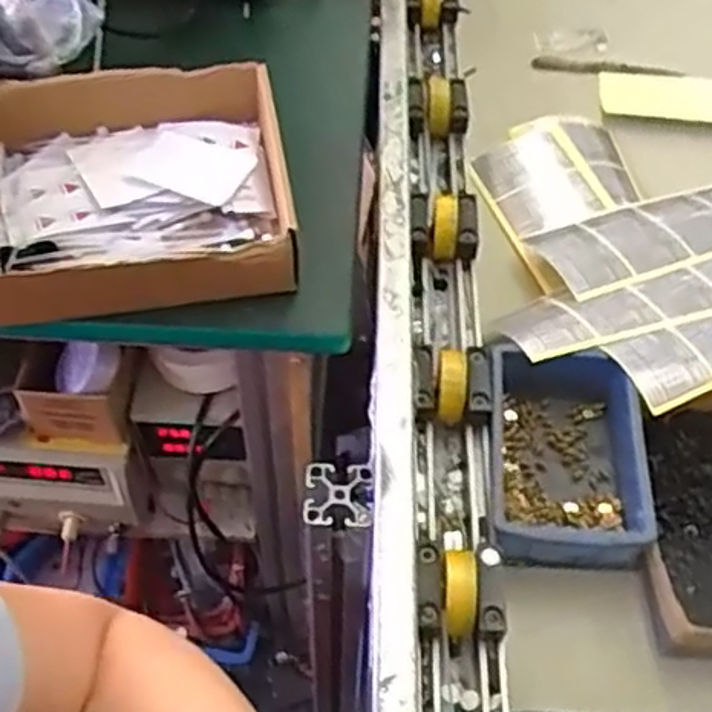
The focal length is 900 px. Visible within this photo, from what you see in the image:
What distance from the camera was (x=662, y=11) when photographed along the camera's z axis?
3.184 feet

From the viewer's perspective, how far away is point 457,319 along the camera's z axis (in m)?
0.672

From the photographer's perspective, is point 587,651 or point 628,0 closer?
point 587,651

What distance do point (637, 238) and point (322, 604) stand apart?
1.249 ft

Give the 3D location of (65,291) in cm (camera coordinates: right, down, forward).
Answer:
(-18.1, -4.0, 55.1)

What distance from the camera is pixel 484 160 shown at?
80.1 centimetres

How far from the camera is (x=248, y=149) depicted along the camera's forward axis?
2.147 feet

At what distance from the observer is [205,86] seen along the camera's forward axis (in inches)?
25.93

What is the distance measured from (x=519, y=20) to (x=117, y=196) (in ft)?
1.737

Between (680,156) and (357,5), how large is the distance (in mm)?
315

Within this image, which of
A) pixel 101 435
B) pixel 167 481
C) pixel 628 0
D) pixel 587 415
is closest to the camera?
pixel 587 415

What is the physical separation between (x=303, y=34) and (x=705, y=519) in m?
0.509

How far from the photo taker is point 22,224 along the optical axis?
1.960 ft

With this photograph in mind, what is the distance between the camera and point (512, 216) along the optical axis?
29.92 inches

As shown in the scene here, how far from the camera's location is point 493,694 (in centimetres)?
49.6

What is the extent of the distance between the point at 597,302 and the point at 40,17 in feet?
1.517

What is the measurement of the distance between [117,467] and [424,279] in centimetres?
33.3

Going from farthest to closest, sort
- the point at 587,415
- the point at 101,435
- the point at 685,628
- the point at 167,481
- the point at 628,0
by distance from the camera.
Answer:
the point at 628,0, the point at 167,481, the point at 101,435, the point at 587,415, the point at 685,628

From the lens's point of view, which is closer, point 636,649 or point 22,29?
point 636,649

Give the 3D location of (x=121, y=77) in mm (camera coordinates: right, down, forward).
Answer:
(-169, -201, 646)

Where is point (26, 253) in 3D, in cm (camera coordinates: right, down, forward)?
(-22.1, -6.9, 59.7)

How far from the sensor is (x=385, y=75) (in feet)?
2.434

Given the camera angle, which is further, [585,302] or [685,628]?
[585,302]
